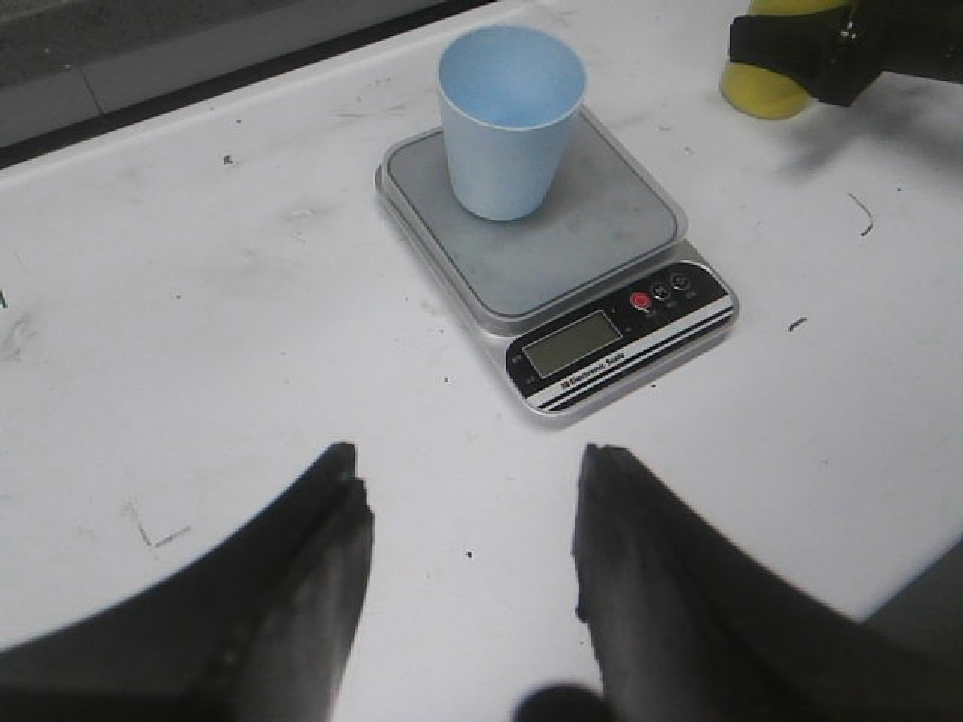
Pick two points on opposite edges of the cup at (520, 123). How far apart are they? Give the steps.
Real size ≈ 6.4 cm
Edges: (443, 123), (572, 123)
Size in the image = 572 − 443 = 129 px
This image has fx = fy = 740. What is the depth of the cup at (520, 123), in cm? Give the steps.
Depth = focal length × real size ÷ size in the image = 740 × 6.4 ÷ 129 = 36.7 cm
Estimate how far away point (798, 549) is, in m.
0.37
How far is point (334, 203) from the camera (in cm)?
47.3
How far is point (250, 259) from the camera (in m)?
0.45
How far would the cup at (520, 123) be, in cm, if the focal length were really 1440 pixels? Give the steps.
Depth = focal length × real size ÷ size in the image = 1440 × 6.4 ÷ 129 = 71.4 cm
